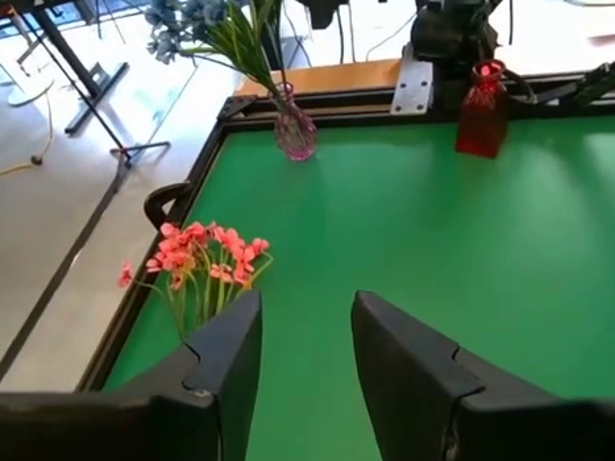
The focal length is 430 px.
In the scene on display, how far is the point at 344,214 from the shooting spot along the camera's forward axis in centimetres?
55.5

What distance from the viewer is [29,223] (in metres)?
2.159

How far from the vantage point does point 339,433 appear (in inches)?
15.48

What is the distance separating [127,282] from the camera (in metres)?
0.524

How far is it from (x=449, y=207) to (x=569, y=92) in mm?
210

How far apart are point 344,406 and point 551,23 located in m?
0.645

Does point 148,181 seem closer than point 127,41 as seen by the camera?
Yes

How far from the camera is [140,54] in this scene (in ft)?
10.205

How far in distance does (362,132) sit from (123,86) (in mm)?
2743

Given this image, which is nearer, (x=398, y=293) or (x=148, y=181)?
(x=398, y=293)

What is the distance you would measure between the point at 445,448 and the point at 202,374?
37 millimetres

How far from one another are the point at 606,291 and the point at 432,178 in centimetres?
22.0

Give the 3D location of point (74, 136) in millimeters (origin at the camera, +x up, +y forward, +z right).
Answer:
(604, 2611, -1494)

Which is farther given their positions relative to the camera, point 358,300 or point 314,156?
point 314,156

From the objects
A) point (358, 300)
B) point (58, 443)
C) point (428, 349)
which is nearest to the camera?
point (58, 443)

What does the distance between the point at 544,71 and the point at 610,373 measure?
40.9cm

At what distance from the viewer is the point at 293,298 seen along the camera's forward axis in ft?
1.623

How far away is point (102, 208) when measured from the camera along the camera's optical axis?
207.8 centimetres

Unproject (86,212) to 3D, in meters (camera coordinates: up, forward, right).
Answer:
(0.092, 2.099, -1.139)

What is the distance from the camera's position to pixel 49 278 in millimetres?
1857

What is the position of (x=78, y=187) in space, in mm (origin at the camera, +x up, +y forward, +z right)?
(237, 2249, -1265)

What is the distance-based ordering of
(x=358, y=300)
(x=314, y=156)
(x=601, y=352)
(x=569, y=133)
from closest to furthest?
(x=358, y=300)
(x=601, y=352)
(x=569, y=133)
(x=314, y=156)

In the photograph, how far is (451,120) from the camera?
0.609 meters
